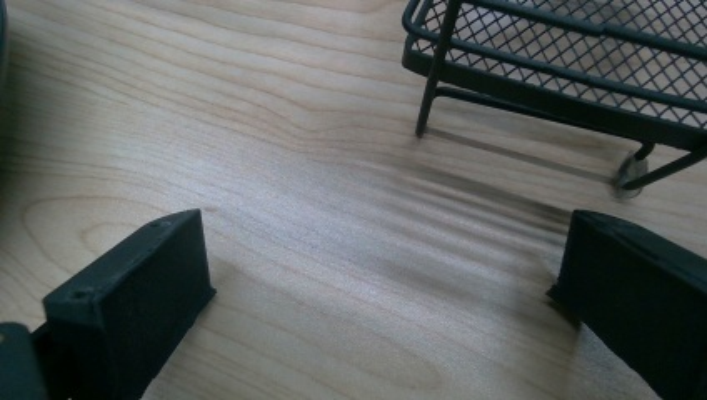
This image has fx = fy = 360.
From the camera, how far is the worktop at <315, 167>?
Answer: 11.3 cm.
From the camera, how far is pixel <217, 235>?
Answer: 10.3 cm.
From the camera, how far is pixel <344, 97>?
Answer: 12.5 cm.
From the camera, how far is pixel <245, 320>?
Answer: 9.2 cm.
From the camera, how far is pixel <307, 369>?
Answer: 8.7 cm.
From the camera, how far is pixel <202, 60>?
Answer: 13.4 cm.
